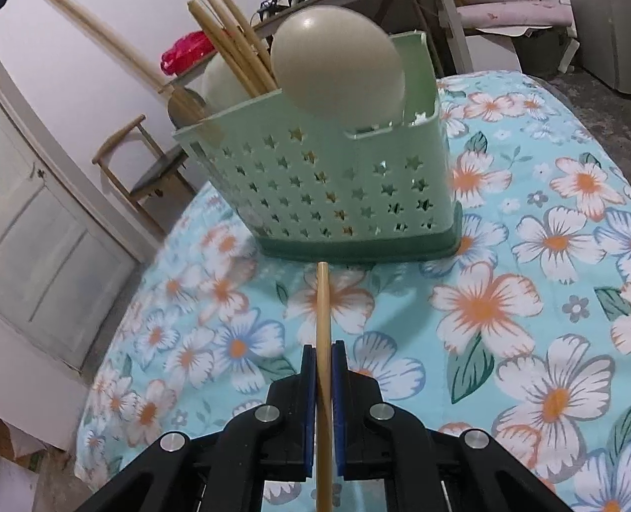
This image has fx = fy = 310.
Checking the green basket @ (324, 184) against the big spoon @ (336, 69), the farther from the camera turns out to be the green basket.
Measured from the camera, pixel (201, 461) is 6.1 centimeters away.
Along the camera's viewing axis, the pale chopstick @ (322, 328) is 12.1 centimeters out.
